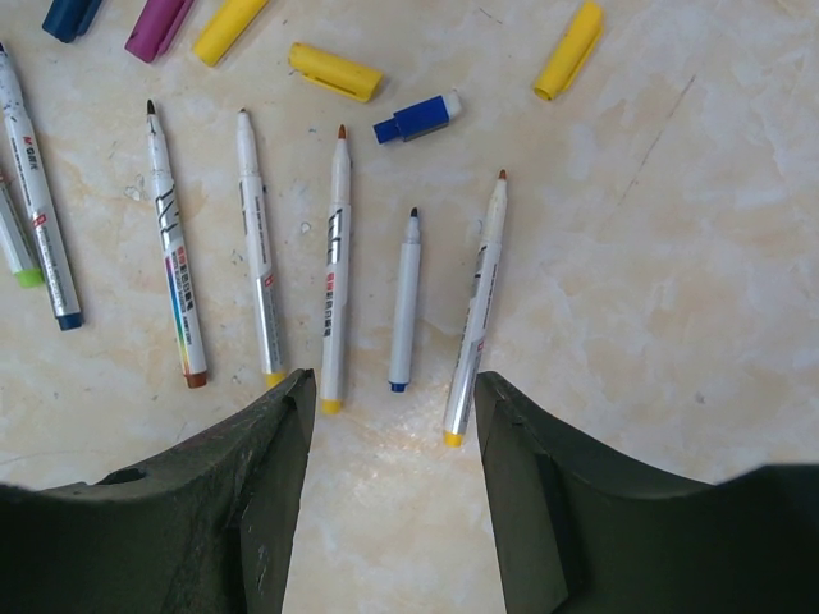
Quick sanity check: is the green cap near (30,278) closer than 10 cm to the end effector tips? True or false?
false
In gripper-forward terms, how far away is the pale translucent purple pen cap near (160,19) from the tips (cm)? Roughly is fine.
16 cm
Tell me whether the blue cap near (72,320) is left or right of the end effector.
left
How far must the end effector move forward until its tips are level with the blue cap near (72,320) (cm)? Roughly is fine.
7 cm
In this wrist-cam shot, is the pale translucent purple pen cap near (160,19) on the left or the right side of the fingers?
left
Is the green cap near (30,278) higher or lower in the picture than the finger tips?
higher
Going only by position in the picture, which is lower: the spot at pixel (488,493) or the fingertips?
the spot at pixel (488,493)
